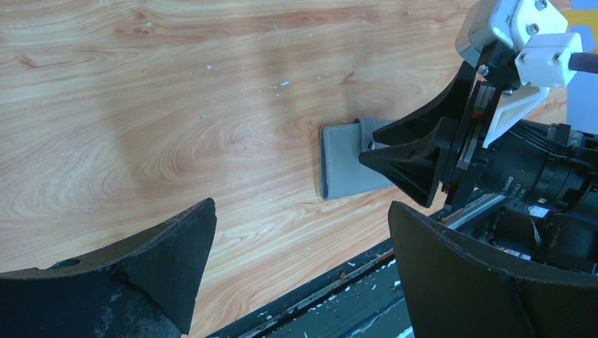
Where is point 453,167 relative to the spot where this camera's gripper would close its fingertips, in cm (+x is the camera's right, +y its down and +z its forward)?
(10.4, -2.0, 6.1)

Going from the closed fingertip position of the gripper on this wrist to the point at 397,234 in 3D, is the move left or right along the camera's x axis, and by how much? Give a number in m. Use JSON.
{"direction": "right", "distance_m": 0.043}

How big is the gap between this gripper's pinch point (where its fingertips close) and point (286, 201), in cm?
16.0

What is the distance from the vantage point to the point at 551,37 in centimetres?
15.0

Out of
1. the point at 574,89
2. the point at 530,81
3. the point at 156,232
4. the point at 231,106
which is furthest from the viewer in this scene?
the point at 574,89

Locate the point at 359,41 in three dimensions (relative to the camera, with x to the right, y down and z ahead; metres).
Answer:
(0.058, -0.138, 0.321)

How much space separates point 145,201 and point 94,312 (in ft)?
0.66

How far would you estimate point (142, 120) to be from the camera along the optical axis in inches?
9.22

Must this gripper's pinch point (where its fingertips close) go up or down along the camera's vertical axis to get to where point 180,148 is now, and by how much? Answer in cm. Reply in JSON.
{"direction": "up", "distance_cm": 3.7}

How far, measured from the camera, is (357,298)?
37.9cm

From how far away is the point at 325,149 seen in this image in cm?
31.2

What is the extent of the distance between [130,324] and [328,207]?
269 mm

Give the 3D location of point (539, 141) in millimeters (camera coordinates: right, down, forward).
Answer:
(158, -21, 202)

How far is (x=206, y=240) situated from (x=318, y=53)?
0.23m

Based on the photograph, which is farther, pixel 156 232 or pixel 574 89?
pixel 574 89

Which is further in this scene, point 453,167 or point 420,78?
point 420,78

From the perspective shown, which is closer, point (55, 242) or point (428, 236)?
point (428, 236)

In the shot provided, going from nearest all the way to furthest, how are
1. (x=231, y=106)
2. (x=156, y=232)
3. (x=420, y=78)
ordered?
(x=156, y=232) → (x=231, y=106) → (x=420, y=78)

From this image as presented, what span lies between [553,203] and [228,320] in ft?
0.94

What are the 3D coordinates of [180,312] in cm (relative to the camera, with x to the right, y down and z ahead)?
(-4.4, 5.0, 10.7)

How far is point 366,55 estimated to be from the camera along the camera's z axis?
0.33 metres

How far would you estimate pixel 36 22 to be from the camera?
0.20 metres

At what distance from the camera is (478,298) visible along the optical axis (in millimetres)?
75

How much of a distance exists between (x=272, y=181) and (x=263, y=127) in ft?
0.17

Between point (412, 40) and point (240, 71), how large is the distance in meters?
0.22

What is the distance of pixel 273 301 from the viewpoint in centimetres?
32.0

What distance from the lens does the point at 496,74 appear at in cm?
17.3
